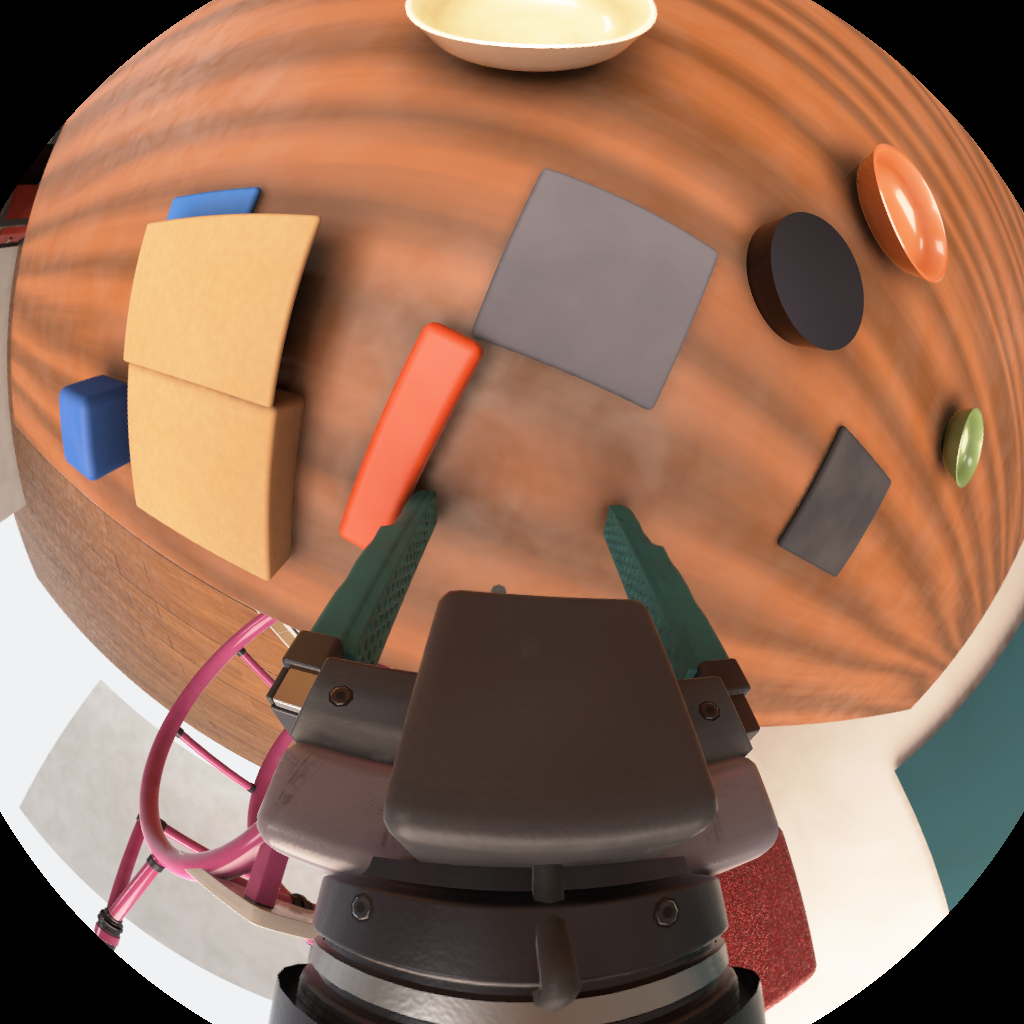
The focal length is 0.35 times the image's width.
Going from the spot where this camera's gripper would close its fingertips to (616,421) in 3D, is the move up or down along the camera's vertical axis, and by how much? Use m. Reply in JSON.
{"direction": "up", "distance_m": 0.041}

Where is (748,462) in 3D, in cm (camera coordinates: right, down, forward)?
(12.2, -2.5, 15.5)

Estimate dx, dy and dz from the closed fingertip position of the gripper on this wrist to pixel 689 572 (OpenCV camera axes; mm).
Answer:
(97, 34, 17)

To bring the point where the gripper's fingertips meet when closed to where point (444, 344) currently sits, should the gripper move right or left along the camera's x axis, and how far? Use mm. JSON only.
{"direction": "left", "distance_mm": 30}

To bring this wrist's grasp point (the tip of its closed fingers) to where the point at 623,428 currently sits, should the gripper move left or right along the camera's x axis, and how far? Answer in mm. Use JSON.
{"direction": "right", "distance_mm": 45}

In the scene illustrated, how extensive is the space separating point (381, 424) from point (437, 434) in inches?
0.93

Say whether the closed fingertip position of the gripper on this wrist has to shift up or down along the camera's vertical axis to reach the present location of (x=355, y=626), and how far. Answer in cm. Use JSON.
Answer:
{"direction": "down", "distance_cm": 2.8}

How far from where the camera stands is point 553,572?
0.611 feet

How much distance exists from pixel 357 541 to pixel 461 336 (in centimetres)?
10.4

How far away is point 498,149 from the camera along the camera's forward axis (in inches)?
3.79

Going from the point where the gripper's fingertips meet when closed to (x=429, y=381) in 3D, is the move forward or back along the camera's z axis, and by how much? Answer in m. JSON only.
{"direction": "back", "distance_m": 0.041}

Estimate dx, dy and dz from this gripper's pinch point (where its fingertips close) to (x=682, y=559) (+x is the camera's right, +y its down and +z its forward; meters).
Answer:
(0.089, 0.026, 0.013)

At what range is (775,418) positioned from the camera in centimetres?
14.4

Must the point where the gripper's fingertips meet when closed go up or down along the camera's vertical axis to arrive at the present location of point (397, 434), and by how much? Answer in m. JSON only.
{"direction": "up", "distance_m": 0.032}

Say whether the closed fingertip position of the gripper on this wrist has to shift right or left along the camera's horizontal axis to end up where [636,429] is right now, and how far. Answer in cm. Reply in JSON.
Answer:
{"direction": "right", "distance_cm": 5.1}

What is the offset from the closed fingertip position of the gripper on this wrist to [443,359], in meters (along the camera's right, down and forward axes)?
(-0.030, -0.058, -0.044)

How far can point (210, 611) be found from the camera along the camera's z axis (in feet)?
4.237

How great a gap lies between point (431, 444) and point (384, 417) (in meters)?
0.023

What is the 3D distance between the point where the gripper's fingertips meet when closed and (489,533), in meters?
0.020

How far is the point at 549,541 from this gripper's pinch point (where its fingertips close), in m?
0.022
